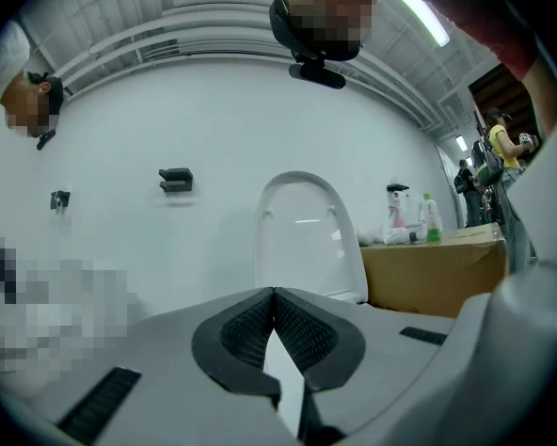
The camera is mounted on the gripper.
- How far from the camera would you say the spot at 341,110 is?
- About 121.9 centimetres
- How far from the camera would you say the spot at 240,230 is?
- About 78.0 centimetres
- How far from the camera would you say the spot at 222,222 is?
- About 76.1 centimetres
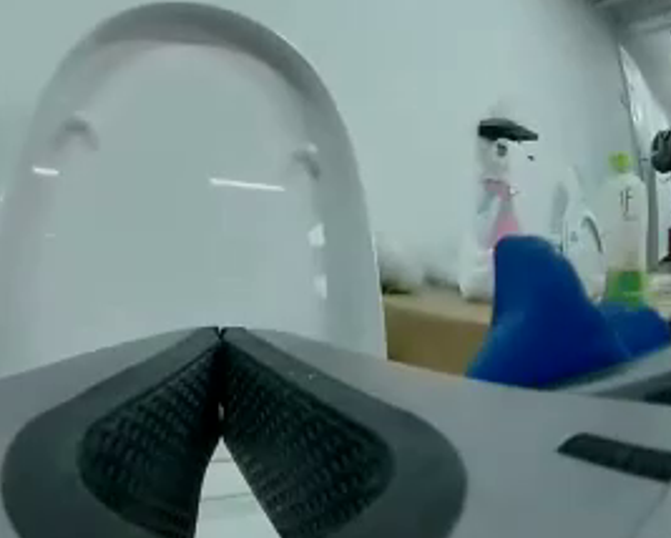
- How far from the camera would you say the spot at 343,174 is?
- About 44.9 centimetres
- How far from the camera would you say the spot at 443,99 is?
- About 118.0 centimetres
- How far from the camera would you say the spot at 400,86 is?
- About 104.2 centimetres
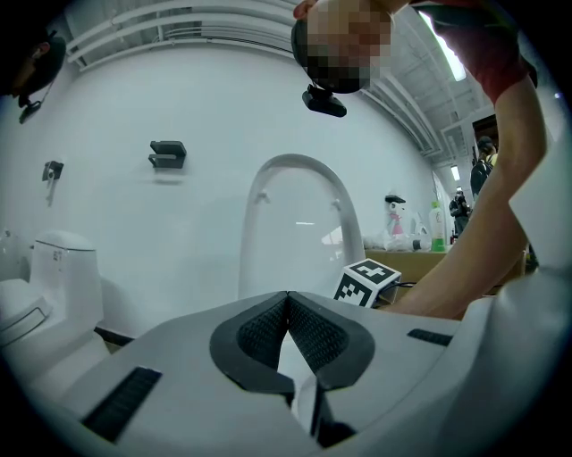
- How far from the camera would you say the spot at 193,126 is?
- About 59.0 centimetres
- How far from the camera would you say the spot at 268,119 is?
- About 76.8 centimetres
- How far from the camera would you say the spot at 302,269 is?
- About 39.2 centimetres
